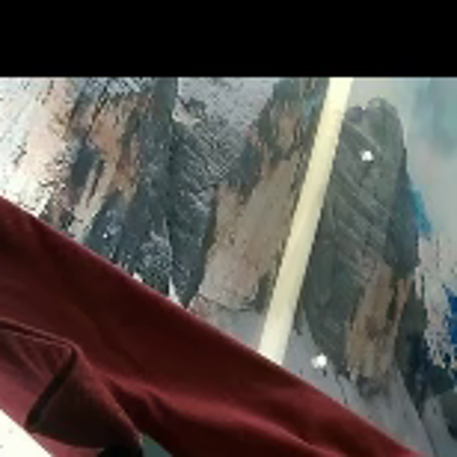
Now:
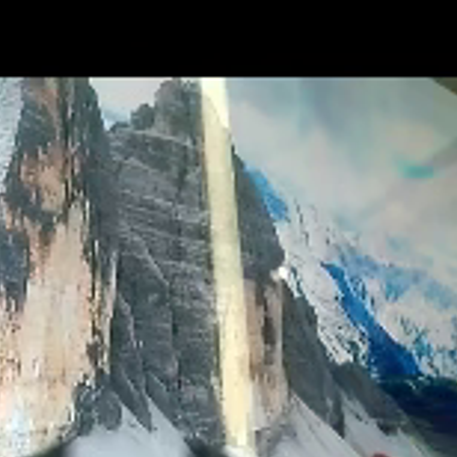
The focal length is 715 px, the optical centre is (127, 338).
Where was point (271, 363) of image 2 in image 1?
[387, 334]
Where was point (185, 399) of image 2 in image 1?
[325, 325]
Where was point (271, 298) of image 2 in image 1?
[401, 288]
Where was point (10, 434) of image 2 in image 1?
[215, 283]
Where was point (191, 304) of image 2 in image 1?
[348, 261]
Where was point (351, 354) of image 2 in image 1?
[444, 363]
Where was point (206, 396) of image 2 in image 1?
[338, 331]
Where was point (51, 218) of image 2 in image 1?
[280, 152]
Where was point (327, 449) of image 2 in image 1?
[406, 419]
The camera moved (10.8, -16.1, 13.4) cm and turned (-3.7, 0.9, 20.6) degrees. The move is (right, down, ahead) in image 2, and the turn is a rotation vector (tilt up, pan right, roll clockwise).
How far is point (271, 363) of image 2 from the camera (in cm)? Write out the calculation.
Match in image 1: (387, 334)
Lens distortion: small
Corrected for the turn = (387, 334) rotated by (3.7, -0.9, -20.6) degrees = (350, 199)
Shift in y = 199 - 363 = -164 px
Pixels from centre = 199 - 338 = -139 px
Depth = (focal length * move down - pixels from centre * move ahead) / shift = (715 * (-16.1) - (-139) * 13.4) / (-164) = (-11511.5 - (-1862.6)) / (-164) = -9648.9 / (-164) = 58.8 cm
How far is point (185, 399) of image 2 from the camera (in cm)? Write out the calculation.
Match in image 1: (325, 325)
Lens distortion: small
Corrected for the turn = (325, 325) rotated by (3.7, -0.9, -20.6) degrees = (289, 213)
Shift in y = 213 - 399 = -186 px
Pixels from centre = 213 - 338 = -125 px
Depth = (focal length * move down - pixels from centre * move ahead) / shift = (715 * (-16.1) - (-125) * 13.4) / (-186) = (-11511.5 - (-1675)) / (-186) = -9836.5 / (-186) = 52.9 cm
